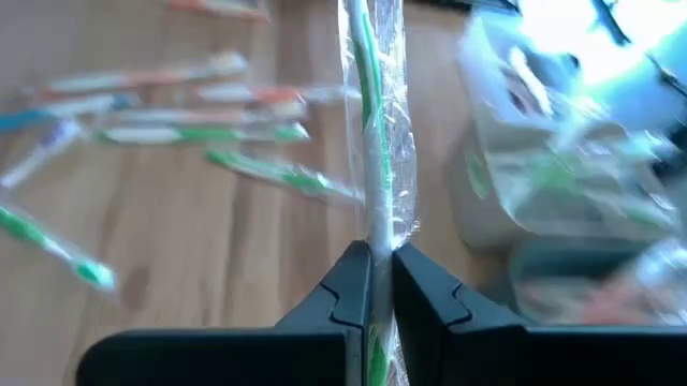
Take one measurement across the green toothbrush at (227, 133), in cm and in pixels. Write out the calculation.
Physical span ~ 19.3 cm
Edges: (96, 136), (306, 132)
Span in the image = sqrt((306 - 96)**2 + (136 - 132)**2) = 210 px
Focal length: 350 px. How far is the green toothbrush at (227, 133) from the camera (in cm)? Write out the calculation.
Depth = focal length * physical span / span in the image = 350 * 19.3 / 210 = 32.2 cm
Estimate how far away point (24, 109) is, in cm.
30.7
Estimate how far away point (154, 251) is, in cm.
27.9
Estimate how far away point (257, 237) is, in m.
0.305
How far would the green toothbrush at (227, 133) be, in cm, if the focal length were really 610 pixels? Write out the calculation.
Depth = focal length * physical span / span in the image = 610 * 19.3 / 210 = 56.1 cm
